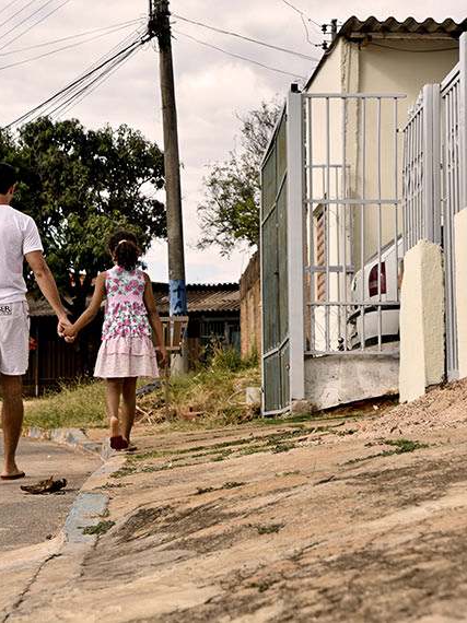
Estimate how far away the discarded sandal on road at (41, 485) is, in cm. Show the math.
Edge pixels: (20, 489), (67, 483)
Actual span: about 27.2 cm
Apparent span = sqrt((67 - 20)^2 + (489 - 483)^2) = 47 px
Focal length: about 1030 px
Depth = focal length * actual span / apparent span = 1030 * 27.2 / 47 = 596.1 cm
